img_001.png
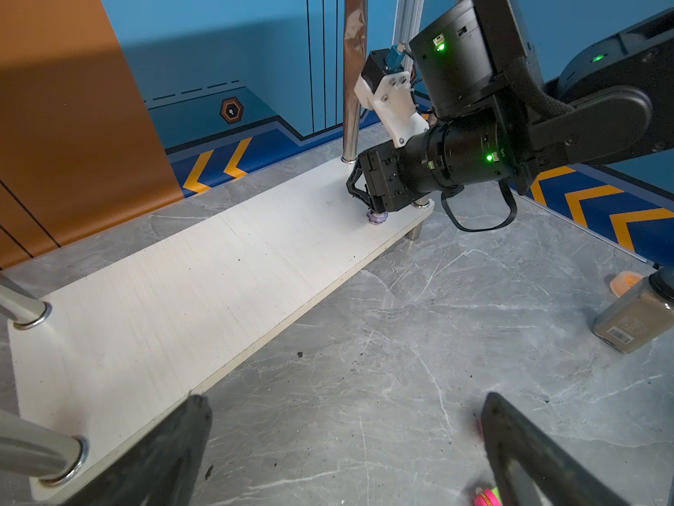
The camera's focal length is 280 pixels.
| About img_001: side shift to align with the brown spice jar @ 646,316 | 34.9cm to the right. |
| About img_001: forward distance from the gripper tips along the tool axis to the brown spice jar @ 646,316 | 19.0cm. |
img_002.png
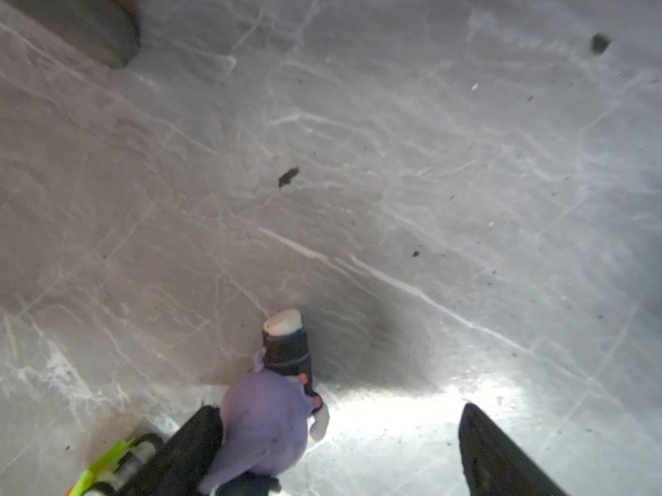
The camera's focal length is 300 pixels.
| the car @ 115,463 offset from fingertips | 9.0cm to the left, 3.9cm down and 1.3cm forward. |
